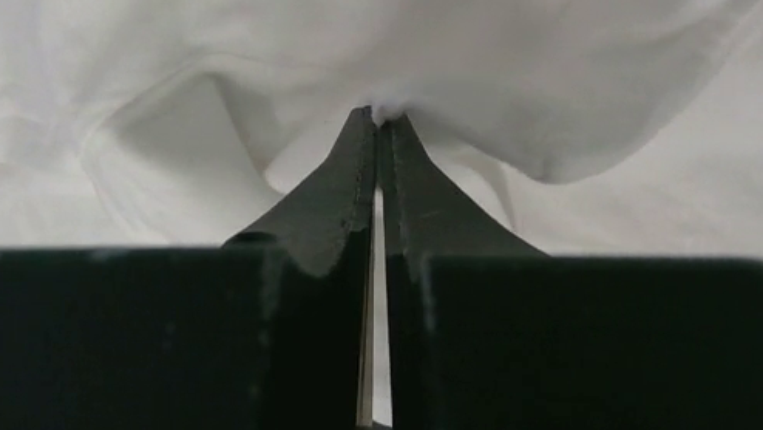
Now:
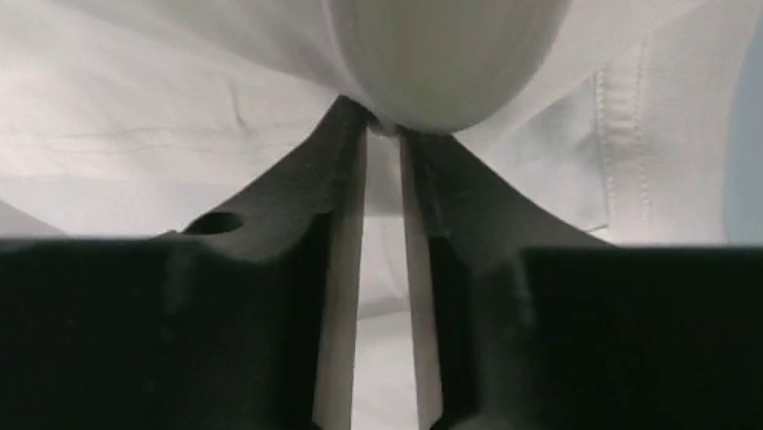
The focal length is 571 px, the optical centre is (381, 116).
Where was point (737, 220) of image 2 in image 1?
out of view
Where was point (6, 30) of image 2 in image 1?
out of view
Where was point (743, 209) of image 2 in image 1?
out of view
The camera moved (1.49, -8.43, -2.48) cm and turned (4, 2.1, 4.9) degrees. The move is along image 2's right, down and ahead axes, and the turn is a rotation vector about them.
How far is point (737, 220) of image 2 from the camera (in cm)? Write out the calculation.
In image 1: out of view, so can't triangulate
Depth by eye ≈ 15.0 cm
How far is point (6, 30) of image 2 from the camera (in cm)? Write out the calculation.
In image 1: out of view, so can't triangulate
Depth by eye ≈ 18.0 cm
